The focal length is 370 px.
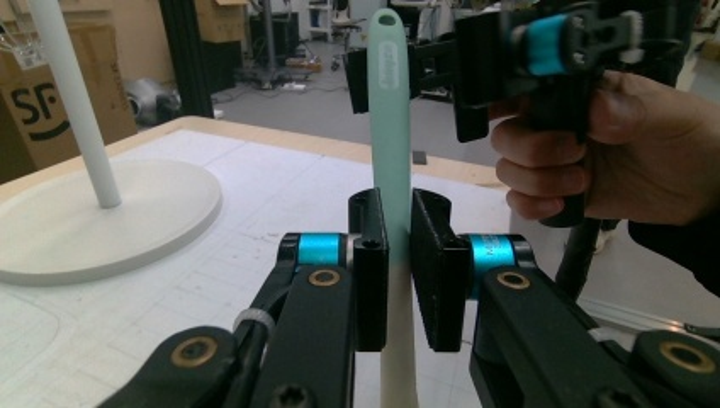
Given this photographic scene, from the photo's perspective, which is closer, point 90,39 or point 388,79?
point 388,79

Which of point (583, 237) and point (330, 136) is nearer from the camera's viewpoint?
point (583, 237)

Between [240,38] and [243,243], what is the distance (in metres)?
3.278

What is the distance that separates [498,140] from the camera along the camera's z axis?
0.639ft

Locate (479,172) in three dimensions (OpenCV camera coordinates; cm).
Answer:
(16.3, -4.2, 50.2)

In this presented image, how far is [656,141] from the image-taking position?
17.2 centimetres

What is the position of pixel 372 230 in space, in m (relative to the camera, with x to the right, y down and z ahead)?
(0.003, 0.006, 0.077)

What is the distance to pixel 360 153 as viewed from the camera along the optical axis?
535mm

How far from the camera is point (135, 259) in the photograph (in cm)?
29.9

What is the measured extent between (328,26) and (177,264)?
4.622 metres

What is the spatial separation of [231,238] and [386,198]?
0.901ft

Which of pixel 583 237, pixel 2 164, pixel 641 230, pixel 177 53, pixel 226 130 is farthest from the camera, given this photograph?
pixel 2 164

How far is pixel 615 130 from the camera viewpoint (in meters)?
0.152

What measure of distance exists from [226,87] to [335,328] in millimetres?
3506

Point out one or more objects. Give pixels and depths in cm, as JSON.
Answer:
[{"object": "handle", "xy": [391, 160], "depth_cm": 10.5}]

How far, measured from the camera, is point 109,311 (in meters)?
0.263

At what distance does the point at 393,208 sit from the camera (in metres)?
0.098

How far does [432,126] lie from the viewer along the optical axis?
2518 mm
